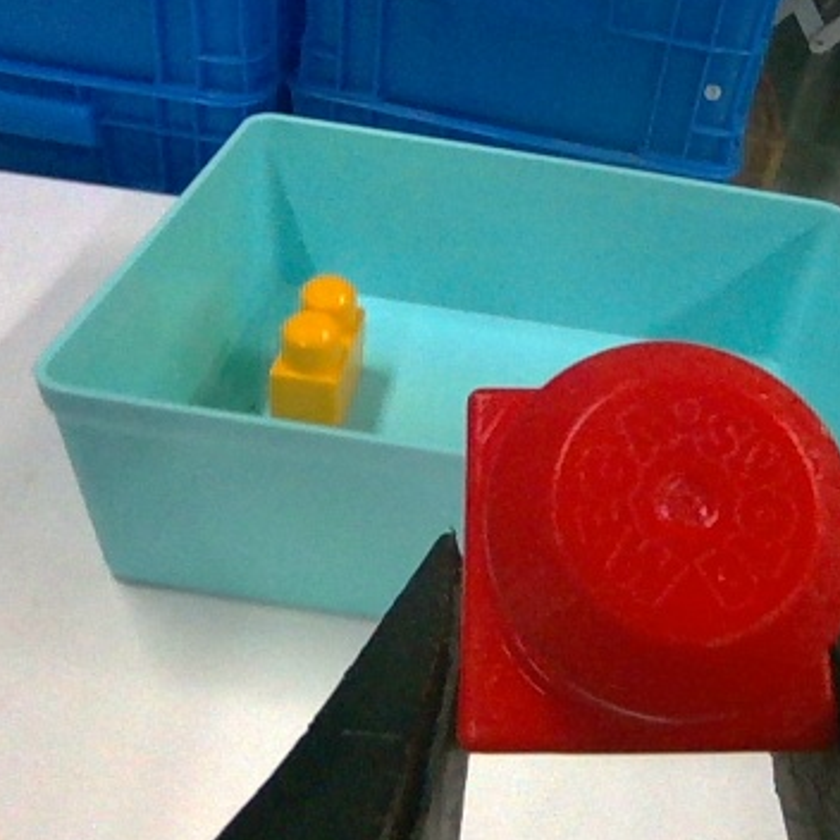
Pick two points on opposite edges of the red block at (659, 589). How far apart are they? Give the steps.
Real size ≈ 3.3 cm
Opposite edges: (659, 344), (659, 750)
Size in pixels = 750 − 344 = 406 px
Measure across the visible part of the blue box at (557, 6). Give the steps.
Real size ≈ 29.6 cm
Opposite edges: (307, 0), (774, 12)
Size in pixels = √((774 − 307)² + (12 − 0)²) = 467 px
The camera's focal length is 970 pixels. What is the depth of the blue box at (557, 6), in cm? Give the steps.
Distance from the camera = focal length × real size ÷ size in pixels = 970 × 29.6 ÷ 467 = 61.5 cm
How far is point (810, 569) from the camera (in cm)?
7.1
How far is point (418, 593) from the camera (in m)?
0.085
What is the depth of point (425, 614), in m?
0.083
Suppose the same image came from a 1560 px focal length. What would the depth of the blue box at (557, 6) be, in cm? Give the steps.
Distance from the camera = focal length × real size ÷ size in pixels = 1560 × 29.6 ÷ 467 = 98.9 cm
